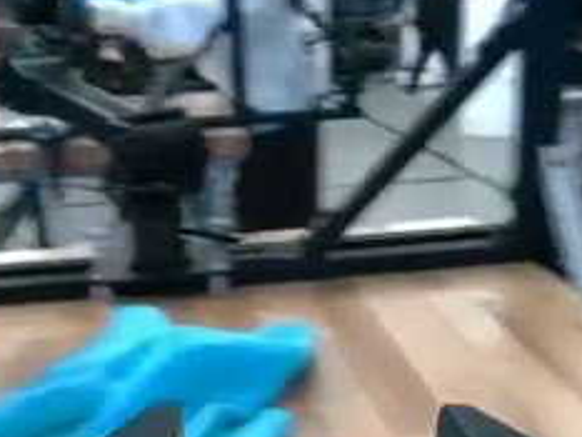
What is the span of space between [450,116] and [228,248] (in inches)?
9.66

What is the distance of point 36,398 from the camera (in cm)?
49.9

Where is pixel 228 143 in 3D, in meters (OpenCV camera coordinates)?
(-0.061, -0.069, 0.785)

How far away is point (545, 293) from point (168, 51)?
477 mm

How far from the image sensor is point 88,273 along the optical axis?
771 millimetres

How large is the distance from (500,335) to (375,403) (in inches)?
6.01

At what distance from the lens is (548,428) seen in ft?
1.609

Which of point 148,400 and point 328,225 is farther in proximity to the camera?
point 328,225

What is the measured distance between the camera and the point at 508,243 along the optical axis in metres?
0.810

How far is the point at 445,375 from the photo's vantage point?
56.7cm

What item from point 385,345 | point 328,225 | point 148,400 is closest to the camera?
point 148,400

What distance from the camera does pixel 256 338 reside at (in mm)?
548

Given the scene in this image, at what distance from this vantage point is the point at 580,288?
72.8cm

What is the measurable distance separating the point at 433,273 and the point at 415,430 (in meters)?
0.312

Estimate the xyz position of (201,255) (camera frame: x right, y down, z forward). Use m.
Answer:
(-0.087, 0.037, 0.775)

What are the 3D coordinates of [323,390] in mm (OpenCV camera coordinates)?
(22, 119, 550)

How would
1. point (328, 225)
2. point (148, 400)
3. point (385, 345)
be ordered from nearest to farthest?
point (148, 400) < point (385, 345) < point (328, 225)

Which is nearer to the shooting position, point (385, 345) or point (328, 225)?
point (385, 345)

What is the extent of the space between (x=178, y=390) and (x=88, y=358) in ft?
0.409

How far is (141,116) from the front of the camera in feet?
2.462

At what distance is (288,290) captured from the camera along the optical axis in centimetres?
75.3

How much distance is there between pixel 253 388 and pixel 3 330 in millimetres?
276
